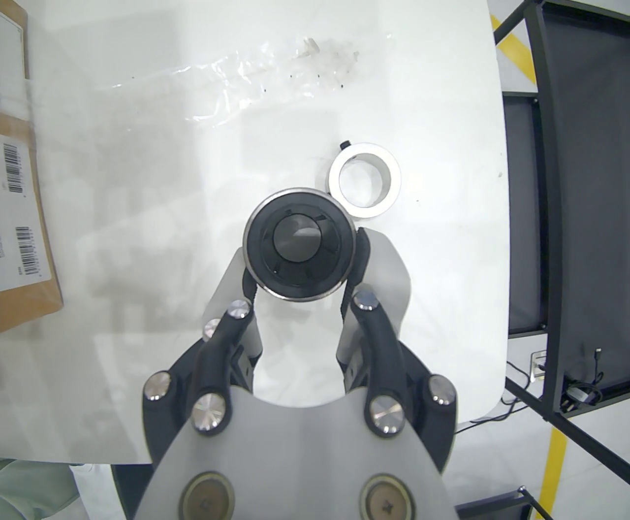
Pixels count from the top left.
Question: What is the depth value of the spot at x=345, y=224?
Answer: Around 0.103 metres.

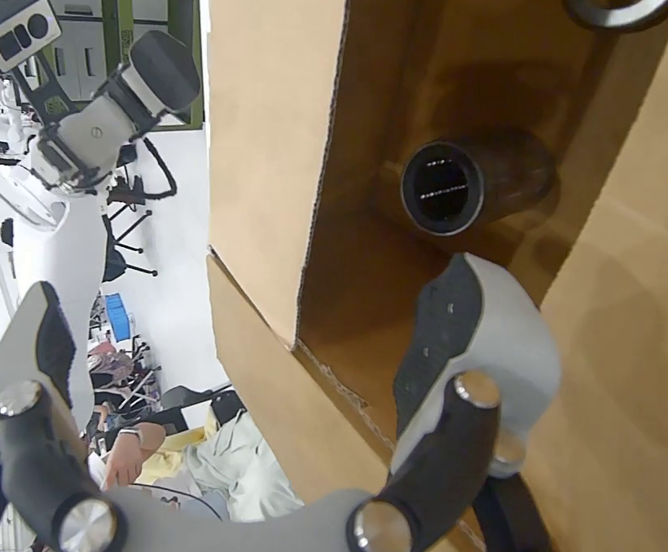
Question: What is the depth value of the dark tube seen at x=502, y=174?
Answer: Around 0.208 metres.

